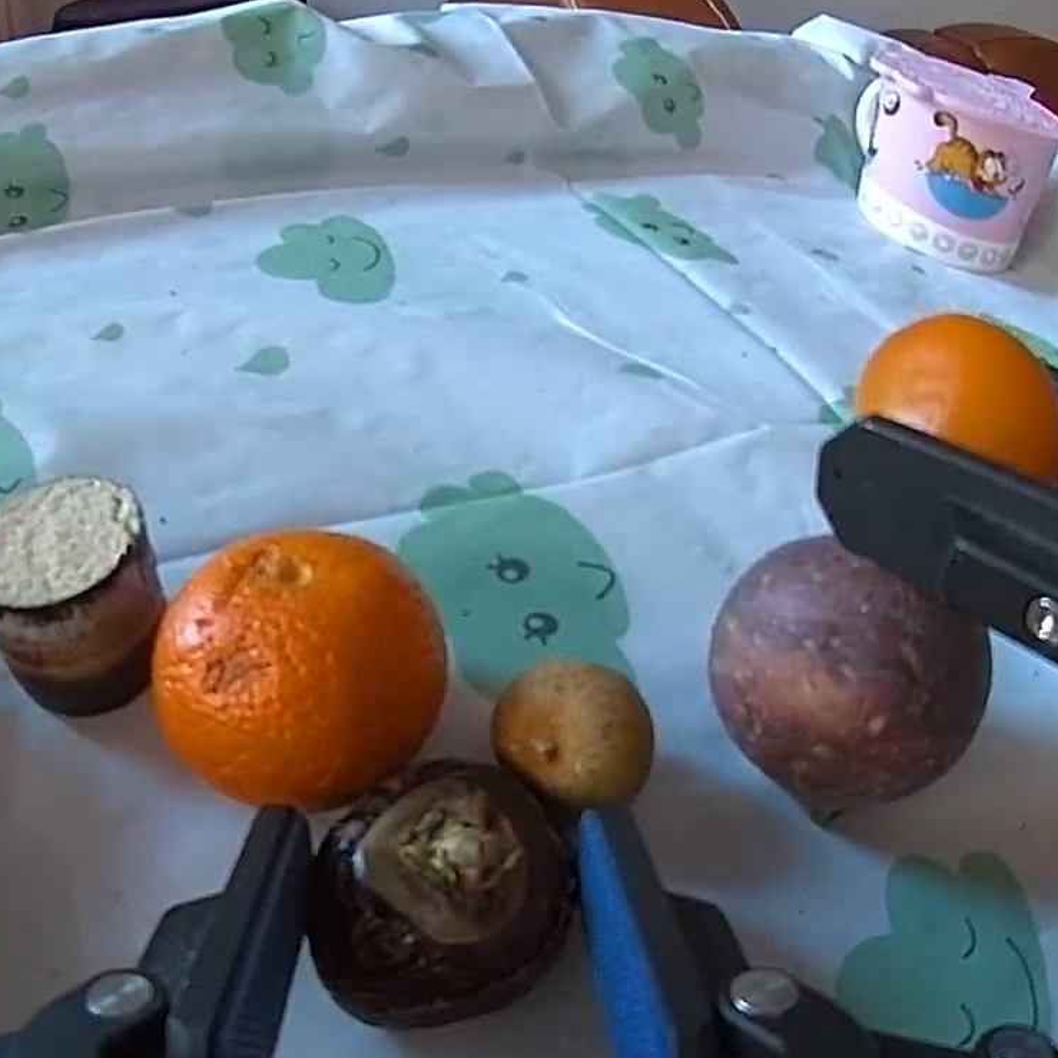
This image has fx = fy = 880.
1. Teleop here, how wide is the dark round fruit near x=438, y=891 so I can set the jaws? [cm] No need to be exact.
about 4 centimetres
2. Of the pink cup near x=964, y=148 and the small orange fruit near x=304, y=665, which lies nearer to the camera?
the small orange fruit
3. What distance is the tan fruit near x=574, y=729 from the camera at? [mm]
about 130 millimetres
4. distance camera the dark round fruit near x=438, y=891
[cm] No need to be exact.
about 11 centimetres
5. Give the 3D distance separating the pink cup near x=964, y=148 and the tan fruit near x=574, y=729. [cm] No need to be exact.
about 34 centimetres
